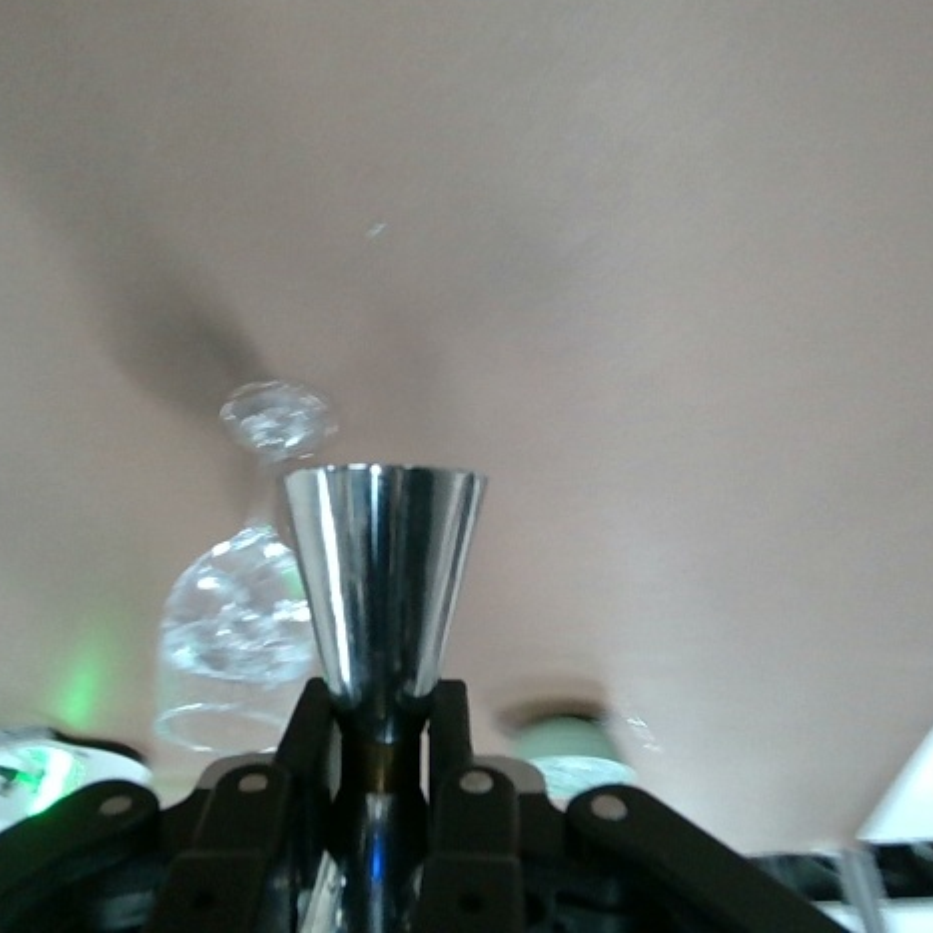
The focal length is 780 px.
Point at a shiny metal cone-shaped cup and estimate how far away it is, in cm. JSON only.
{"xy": [382, 532], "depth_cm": 13.2}
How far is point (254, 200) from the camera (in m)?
0.36
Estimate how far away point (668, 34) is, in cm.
30.6
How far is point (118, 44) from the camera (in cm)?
30.9
